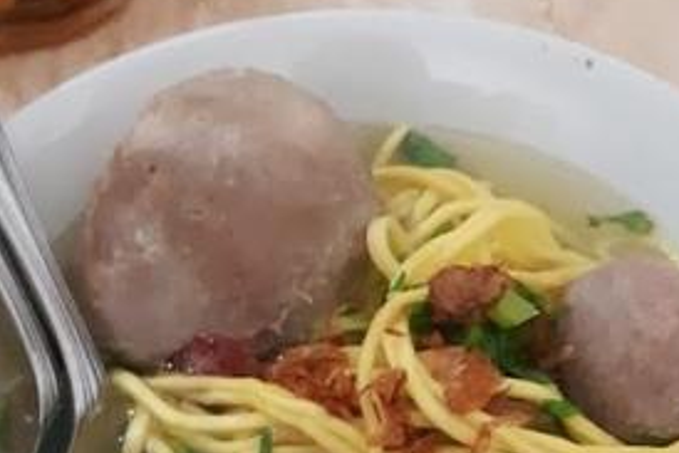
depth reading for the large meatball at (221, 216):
462 millimetres
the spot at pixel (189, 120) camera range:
464 millimetres
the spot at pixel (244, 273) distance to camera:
467 millimetres
